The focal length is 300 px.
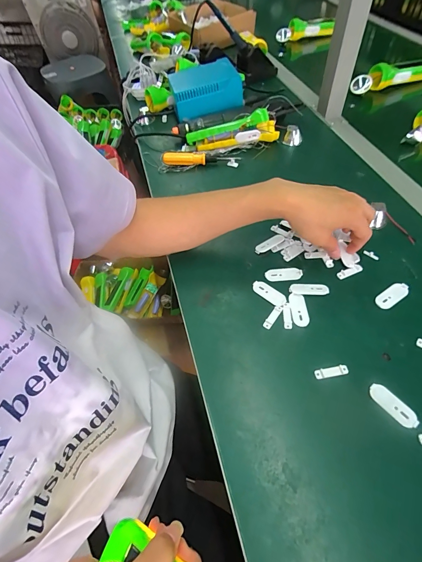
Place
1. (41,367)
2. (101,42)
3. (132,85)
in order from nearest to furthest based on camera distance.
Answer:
(41,367)
(132,85)
(101,42)

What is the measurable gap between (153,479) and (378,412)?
286 millimetres

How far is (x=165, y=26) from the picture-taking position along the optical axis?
982 mm

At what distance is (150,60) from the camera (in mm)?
885

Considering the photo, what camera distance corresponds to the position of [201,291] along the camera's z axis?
0.417 m

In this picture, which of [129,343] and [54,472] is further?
[129,343]

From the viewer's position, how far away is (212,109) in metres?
0.641

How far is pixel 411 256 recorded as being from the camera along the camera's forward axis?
424 millimetres

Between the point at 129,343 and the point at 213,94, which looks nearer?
the point at 129,343

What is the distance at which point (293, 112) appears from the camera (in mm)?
622

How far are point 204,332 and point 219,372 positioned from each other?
0.055 m

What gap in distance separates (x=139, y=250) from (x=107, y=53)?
2362 millimetres

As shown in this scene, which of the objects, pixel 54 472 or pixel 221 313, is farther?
pixel 221 313

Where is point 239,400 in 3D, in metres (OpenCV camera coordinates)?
(0.031, 0.133, 0.331)

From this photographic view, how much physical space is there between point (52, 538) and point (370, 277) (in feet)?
1.553

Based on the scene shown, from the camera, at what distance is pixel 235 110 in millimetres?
631

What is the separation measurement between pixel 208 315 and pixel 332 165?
39.7 centimetres

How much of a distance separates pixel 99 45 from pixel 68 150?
237.0 cm

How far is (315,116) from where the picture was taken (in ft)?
2.169

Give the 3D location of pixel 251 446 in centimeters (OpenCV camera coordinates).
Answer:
(4.1, 16.9, 30.2)

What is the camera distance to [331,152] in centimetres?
59.7

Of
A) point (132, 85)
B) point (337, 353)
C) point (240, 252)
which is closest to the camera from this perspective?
point (337, 353)

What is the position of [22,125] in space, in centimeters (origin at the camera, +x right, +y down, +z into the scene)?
(-13.9, -11.5, 22.0)
